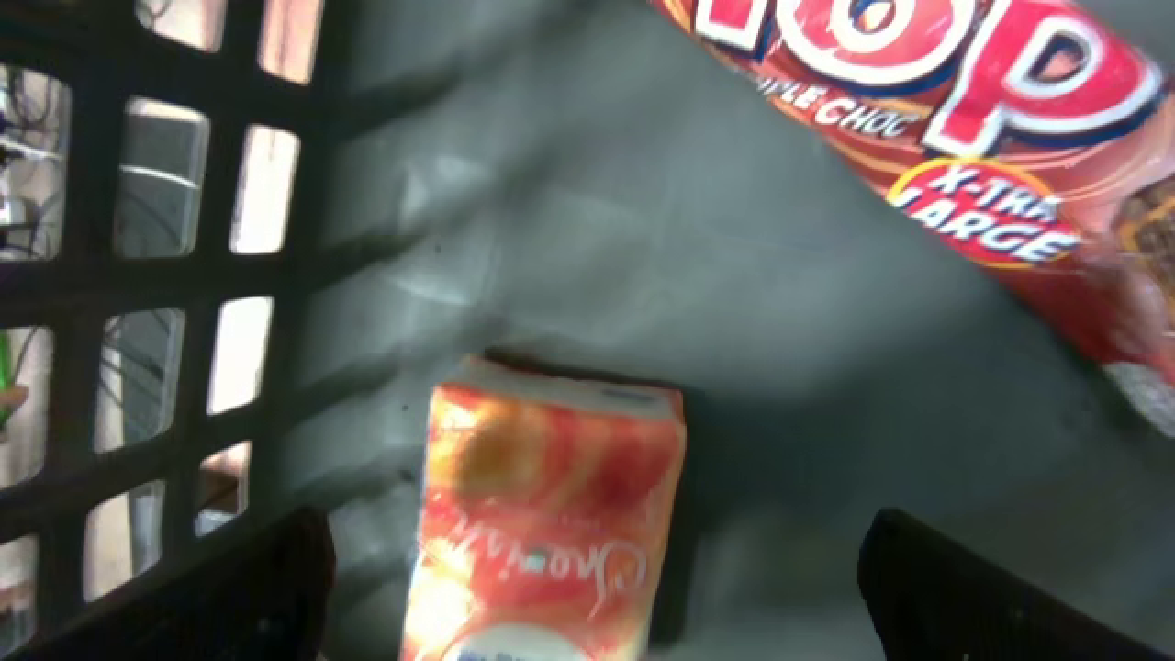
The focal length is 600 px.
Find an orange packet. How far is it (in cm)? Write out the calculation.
Pixel: (557, 450)
Opposite edges: (422, 507), (667, 536)
Size in pixels = √((667 − 422)² + (536 − 507)²) = 247 px
True size ≈ 5.0 cm
Distance from the camera = focal length × true size / size in pixels = 600 × 5.0 / 247 = 12.1 cm
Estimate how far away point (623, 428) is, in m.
0.116
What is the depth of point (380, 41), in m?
0.132
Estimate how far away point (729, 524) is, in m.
0.143
